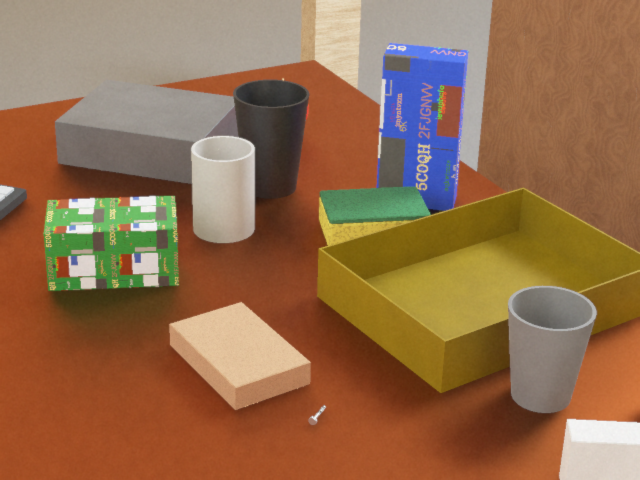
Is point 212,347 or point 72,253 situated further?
point 72,253

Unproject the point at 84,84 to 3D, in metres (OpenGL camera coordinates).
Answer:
(-0.642, 0.424, -3.566)

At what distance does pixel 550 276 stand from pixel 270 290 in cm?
28.2

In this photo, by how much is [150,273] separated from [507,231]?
1.262 feet

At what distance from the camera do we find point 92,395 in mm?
1117

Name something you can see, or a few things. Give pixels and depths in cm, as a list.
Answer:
- sponge (367,210): 136.1 cm
- box (111,243): 125.2 cm

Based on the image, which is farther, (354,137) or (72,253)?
(354,137)

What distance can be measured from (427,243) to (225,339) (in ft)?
0.890

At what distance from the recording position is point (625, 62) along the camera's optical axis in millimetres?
1731

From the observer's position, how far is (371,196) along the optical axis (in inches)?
54.75

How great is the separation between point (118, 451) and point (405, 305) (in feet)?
1.105

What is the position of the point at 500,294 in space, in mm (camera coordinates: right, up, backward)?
(177, -53, -1279)

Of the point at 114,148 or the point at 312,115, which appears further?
the point at 312,115

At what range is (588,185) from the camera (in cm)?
185.5

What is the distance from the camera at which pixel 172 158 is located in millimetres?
1478

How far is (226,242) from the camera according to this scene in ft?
4.476

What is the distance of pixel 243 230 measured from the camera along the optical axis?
53.83 inches

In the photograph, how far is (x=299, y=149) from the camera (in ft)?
4.748
